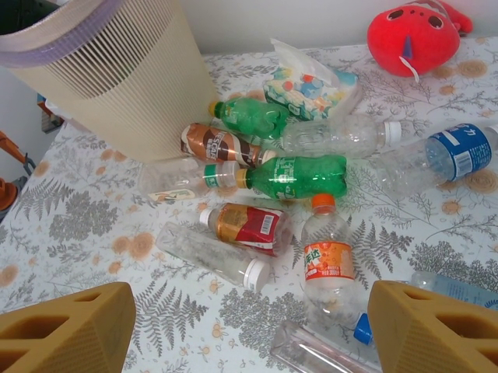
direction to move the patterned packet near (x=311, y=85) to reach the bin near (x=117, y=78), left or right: left
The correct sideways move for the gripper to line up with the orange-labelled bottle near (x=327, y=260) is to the right.
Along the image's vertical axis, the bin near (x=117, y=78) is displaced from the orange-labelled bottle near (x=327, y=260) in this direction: up.
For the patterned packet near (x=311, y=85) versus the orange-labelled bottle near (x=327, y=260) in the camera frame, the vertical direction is up.
